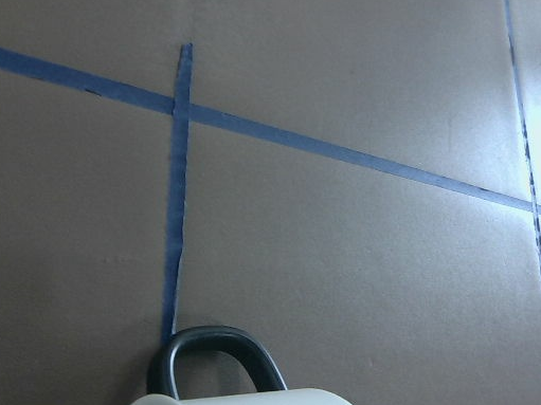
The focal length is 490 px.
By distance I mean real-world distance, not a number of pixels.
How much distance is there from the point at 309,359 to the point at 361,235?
0.297 ft

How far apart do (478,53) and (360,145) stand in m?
0.225

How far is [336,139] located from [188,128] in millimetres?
112

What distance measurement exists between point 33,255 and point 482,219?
1.180ft

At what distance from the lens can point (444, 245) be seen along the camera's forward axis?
1.258ft

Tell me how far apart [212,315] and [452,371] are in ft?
0.684

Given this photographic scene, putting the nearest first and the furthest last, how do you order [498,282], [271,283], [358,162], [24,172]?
[24,172]
[271,283]
[358,162]
[498,282]

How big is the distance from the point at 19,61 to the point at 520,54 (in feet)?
1.712

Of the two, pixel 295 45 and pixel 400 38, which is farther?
pixel 400 38

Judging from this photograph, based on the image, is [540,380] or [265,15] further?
[540,380]

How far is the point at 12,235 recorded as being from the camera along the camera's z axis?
0.198 metres

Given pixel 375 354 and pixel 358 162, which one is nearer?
pixel 375 354

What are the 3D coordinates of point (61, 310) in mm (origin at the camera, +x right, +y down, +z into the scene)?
(-86, 45, 204)

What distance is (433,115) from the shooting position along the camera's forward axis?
41.0 cm

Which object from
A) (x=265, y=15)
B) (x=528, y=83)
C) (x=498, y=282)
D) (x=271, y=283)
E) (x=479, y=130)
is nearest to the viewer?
(x=271, y=283)

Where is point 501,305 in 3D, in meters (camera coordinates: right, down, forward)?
(0.197, 0.088, 0.419)

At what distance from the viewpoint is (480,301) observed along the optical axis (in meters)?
0.399

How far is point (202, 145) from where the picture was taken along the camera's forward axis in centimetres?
26.2

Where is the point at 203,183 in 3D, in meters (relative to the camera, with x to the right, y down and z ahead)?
(-0.035, -0.010, 0.258)

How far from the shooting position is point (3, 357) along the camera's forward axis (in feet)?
0.618

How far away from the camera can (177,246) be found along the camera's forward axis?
0.793ft

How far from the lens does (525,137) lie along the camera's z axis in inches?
20.25

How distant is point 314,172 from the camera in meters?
0.310
